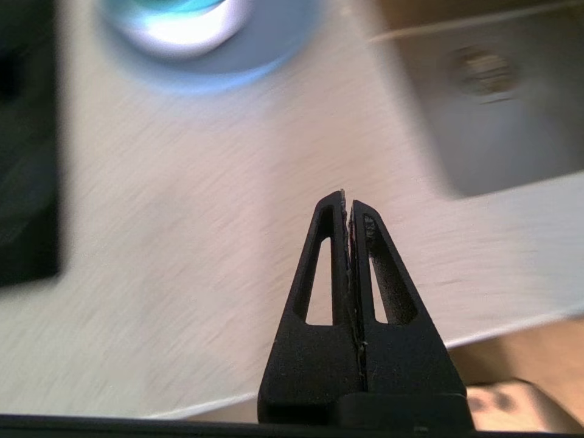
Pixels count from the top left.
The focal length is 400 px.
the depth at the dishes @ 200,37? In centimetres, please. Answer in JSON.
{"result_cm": 34.6}
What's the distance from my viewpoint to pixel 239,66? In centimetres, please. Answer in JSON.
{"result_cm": 36.1}
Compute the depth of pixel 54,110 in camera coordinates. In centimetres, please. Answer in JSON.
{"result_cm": 35.2}
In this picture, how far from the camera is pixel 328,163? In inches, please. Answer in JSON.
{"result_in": 12.8}
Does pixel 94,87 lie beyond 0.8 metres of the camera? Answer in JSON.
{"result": false}
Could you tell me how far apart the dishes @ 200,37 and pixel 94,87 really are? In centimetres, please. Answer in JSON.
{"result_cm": 10.6}
